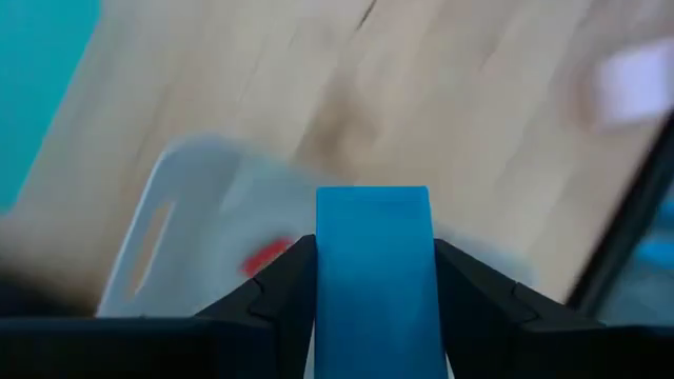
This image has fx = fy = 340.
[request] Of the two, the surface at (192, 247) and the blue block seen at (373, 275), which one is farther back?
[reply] My answer is the surface at (192, 247).
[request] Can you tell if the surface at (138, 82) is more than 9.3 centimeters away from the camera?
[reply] yep
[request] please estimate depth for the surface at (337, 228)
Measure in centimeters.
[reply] 9.9 centimeters, roughly.
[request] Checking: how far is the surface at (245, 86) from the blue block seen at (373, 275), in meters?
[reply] Roughly 0.180 meters.
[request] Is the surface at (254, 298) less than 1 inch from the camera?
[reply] nope
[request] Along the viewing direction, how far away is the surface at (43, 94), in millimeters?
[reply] 220 millimeters.
